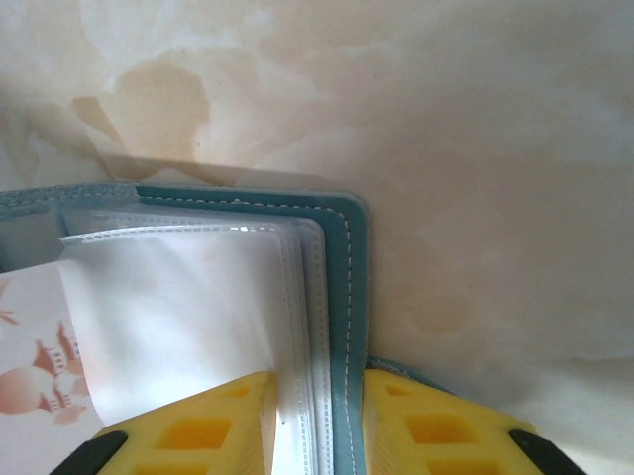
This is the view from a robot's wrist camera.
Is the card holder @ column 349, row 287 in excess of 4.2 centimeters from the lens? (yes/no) Yes
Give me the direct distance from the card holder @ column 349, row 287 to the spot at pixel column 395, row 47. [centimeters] 4.6
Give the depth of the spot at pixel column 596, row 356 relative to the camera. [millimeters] 74
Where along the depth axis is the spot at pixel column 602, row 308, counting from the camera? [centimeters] 7.1
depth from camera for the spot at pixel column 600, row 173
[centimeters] 6.3
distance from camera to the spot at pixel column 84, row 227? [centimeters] 10.1
